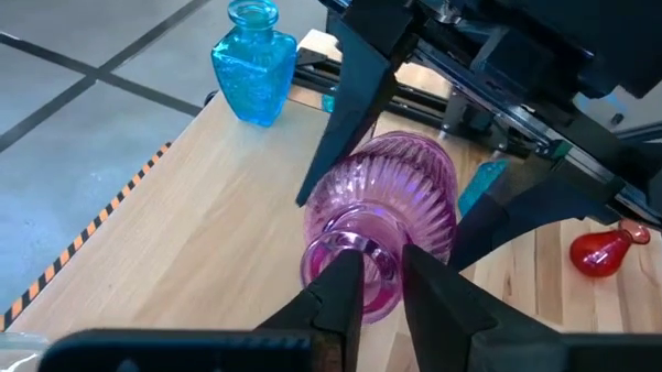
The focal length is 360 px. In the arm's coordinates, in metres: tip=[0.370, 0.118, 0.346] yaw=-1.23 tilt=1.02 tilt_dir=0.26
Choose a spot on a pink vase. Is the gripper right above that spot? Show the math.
Pink vase: pixel (380, 205)
Going straight down, the gripper lands at: (387, 261)
Offset right in the image ≈ -0.001 m
Offset up in the image ≈ 0.021 m
Image right, in the arm's axes = (cos(yaw), sin(yaw)) = (cos(-1.23), sin(-1.23)) = (0.334, -0.942)
Image up, in the arm's axes = (-sin(yaw), cos(yaw)) = (0.942, 0.334)
Move = offset right * image right + offset up * image up = -0.001 * (0.334, -0.942) + 0.021 * (0.942, 0.334) = (0.019, 0.008) m
New position = tip + move = (0.370, 0.118) + (0.019, 0.008) = (0.389, 0.126) m
Length of the move = sqrt(0.019^2 + 0.008^2) = 0.021 m
Lined up (within 0.02 m)? 0.021 >= 0.02, so no
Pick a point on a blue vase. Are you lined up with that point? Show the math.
Blue vase: pixel (253, 54)
Going straight down, the gripper lands at: (387, 261)
Offset right in the image ≈ -0.098 m
Offset up in the image ≈ 0.272 m
Image right, in the arm's axes = (cos(yaw), sin(yaw)) = (cos(-1.23), sin(-1.23)) = (0.334, -0.942)
Image up, in the arm's axes = (-sin(yaw), cos(yaw)) = (0.942, 0.334)
Move = offset right * image right + offset up * image up = -0.098 * (0.334, -0.942) + 0.272 * (0.942, 0.334) = (0.223, 0.183) m
New position = tip + move = (0.370, 0.118) + (0.223, 0.183) = (0.593, 0.301) m
Length of the move = sqrt(0.223^2 + 0.183^2) = 0.288 m
Lined up (within 0.02 m)? 0.288 >= 0.02, so no
